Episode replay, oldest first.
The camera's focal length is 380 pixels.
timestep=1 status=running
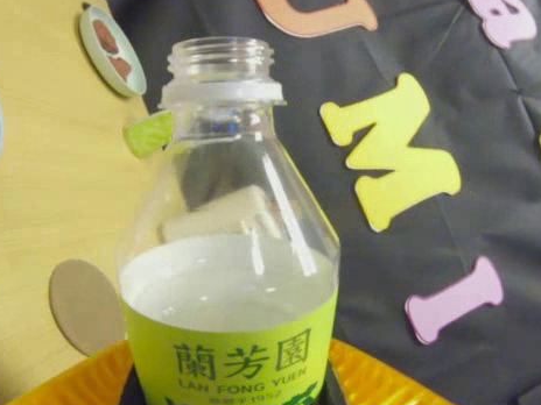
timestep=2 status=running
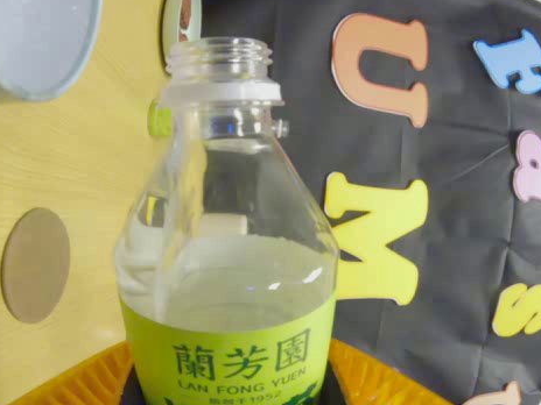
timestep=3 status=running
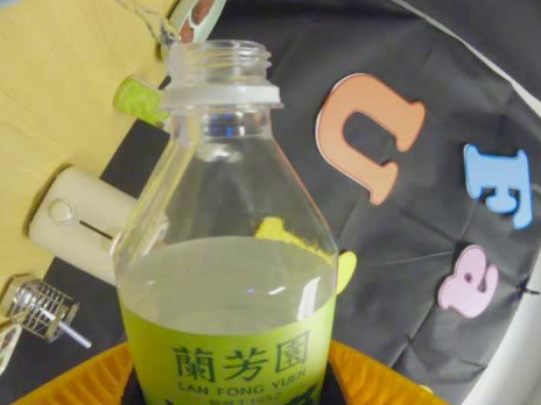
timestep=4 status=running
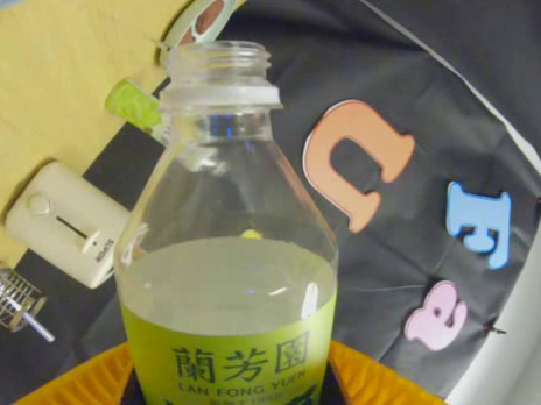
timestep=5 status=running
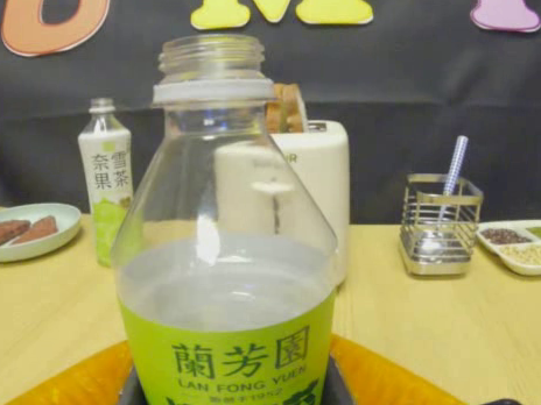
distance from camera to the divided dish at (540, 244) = 40 centimetres
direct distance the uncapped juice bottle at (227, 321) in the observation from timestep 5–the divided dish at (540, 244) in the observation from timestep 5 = 48 centimetres
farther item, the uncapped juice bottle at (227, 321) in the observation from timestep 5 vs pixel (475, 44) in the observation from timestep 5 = Pixel (475, 44) in the observation from timestep 5
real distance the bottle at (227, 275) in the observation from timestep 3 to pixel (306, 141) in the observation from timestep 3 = 81 centimetres
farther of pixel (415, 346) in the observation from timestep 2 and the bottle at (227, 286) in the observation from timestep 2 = Pixel (415, 346) in the observation from timestep 2
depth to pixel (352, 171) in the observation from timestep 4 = 94 centimetres
